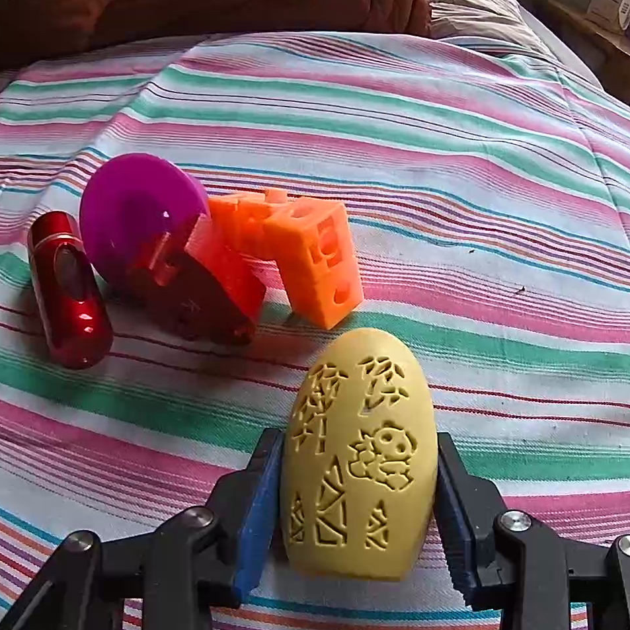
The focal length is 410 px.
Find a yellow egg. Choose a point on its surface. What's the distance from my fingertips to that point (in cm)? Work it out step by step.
Where the fingertips would meet: pixel (358, 446), depth ~ 12.9 cm
Yellow egg: pixel (359, 473), depth ~ 9.3 cm
Ahead = object depth - fingertip depth = 9.3 - 12.9 = -3.6 cm
Right of the fingertips ~ 0.0 cm
Down from the fingertips ~ -0.3 cm
Distance = sqrt(ahead**2 + right**2 + down**2) = sqrt((-3.6)**2 + 0.0**2 + (-0.3)**2) = 3.6 cm
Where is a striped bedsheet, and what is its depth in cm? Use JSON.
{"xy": [535, 235], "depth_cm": 18.7}
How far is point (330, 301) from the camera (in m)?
0.133
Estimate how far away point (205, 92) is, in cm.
21.9
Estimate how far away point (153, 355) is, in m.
0.128
